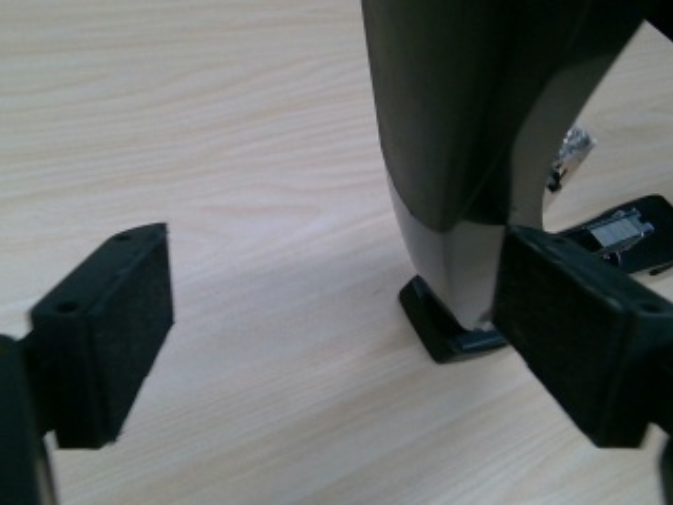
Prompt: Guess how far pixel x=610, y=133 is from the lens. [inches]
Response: 15.6

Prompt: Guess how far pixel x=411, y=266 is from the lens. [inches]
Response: 10.4

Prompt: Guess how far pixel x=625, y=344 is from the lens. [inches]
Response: 3.0

